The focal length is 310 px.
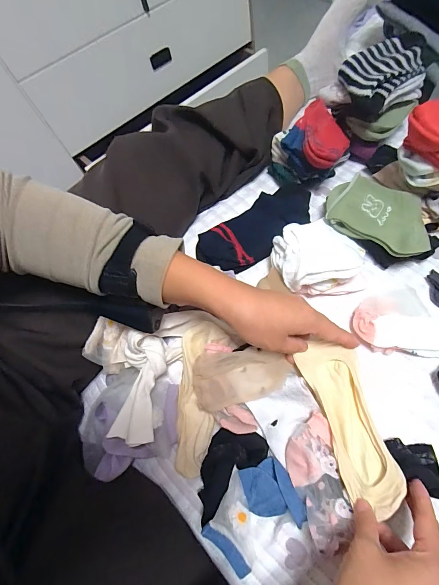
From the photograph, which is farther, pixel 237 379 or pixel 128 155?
pixel 128 155

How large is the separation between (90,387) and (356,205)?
0.43 metres

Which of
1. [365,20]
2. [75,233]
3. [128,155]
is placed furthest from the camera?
[365,20]

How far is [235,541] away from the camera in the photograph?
30.6 centimetres

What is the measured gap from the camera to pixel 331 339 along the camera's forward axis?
1.041 feet

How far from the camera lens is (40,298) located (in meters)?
0.38

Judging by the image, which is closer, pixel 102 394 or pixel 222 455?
pixel 222 455

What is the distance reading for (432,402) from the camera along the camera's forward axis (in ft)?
1.07

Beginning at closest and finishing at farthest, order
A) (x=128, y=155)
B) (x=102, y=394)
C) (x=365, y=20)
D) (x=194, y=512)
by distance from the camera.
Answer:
1. (x=194, y=512)
2. (x=102, y=394)
3. (x=128, y=155)
4. (x=365, y=20)

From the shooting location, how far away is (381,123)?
46.5cm

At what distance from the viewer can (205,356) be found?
1.177 feet

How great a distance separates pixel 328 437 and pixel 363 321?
139 mm

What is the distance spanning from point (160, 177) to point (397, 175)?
34.2cm

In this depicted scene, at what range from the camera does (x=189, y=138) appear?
1.487 feet

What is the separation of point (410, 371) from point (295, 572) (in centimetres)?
24.4

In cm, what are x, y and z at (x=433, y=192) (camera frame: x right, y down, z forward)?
(29.9, -13.8, 40.6)

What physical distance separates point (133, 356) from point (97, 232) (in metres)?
0.15

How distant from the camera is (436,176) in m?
0.37

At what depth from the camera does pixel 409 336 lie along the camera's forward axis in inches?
13.53

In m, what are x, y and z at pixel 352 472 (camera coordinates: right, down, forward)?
(0.132, 0.178, 0.287)

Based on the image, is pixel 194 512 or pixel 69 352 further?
pixel 69 352

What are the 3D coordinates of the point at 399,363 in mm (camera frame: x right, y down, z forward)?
(219, 87, 351)

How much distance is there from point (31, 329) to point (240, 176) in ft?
1.13
